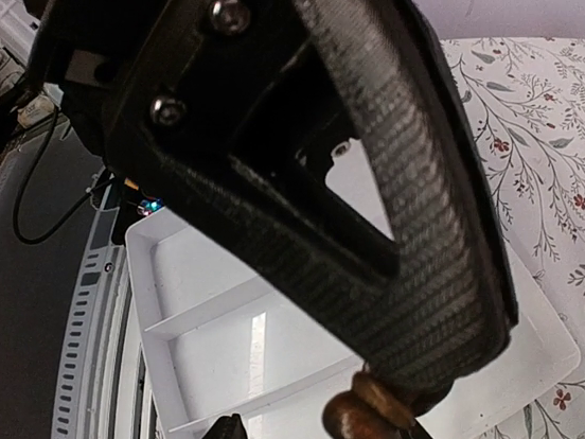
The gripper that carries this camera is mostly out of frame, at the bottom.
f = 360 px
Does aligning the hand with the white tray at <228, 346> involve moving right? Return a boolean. False
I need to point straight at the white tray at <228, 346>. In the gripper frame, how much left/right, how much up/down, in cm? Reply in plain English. The alignment correction needed for the white tray at <228, 346> in the gripper's own frame is 6.2 centimetres to the left and 9.5 centimetres down.
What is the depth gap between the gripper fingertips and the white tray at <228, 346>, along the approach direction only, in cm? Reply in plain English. The remaining forward travel before the fingers are even with the white tray at <228, 346> is 14.5 centimetres.
